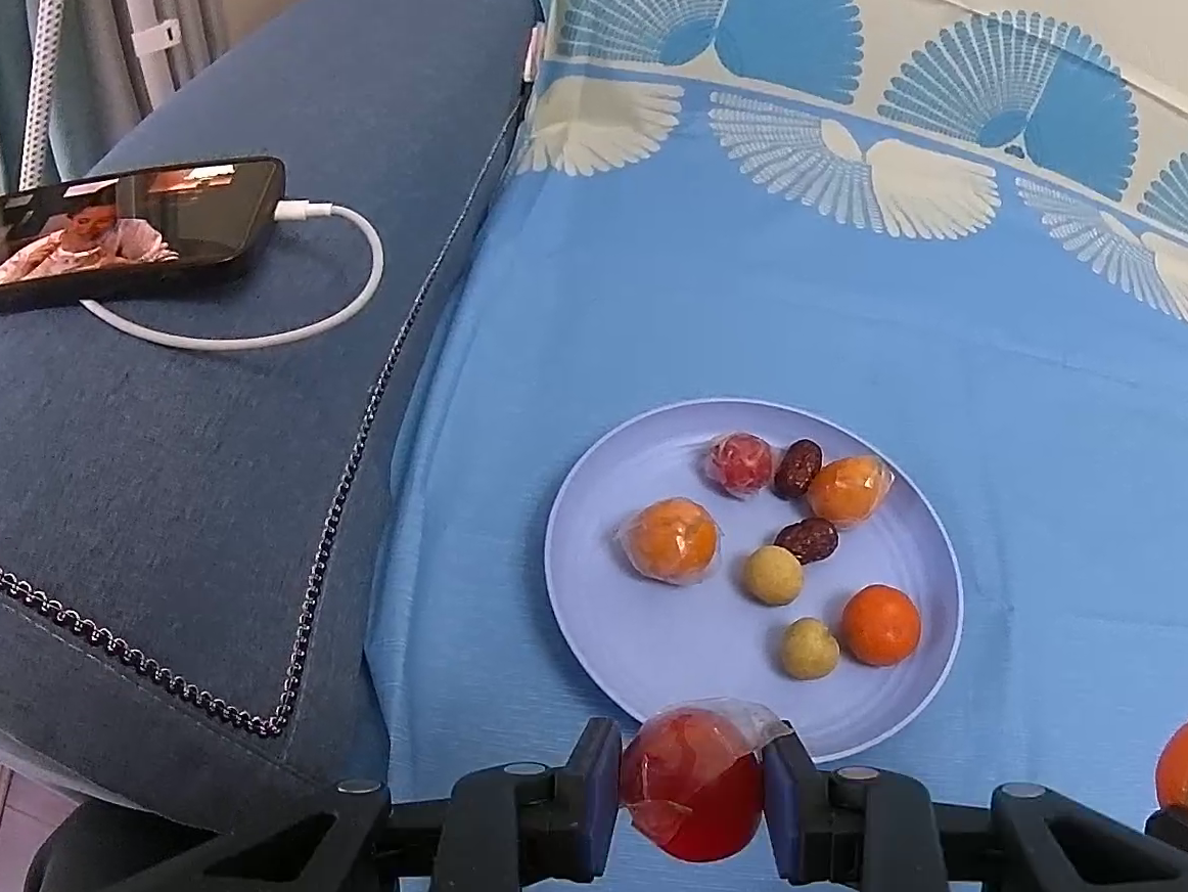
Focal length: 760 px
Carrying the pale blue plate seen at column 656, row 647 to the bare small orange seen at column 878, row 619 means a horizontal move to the right in the frame.
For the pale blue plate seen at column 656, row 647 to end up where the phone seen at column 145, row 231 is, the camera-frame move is 0.19 m left, 0.16 m up and 0.13 m back.
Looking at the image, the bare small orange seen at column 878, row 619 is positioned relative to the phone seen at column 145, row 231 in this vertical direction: down.
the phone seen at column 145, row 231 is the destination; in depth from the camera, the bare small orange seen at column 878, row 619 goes closer
